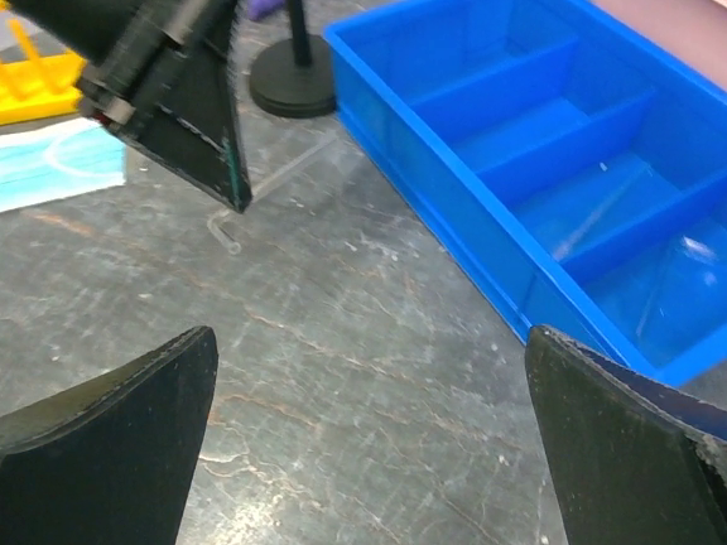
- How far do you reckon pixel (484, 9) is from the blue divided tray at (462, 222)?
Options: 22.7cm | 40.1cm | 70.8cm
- 22.7cm
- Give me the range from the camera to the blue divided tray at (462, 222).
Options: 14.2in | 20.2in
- 14.2in
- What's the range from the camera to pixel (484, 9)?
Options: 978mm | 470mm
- 470mm
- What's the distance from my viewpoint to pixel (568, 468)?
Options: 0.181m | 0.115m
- 0.115m
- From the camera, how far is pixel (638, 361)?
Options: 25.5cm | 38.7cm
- 25.5cm
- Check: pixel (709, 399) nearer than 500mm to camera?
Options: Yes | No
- Yes
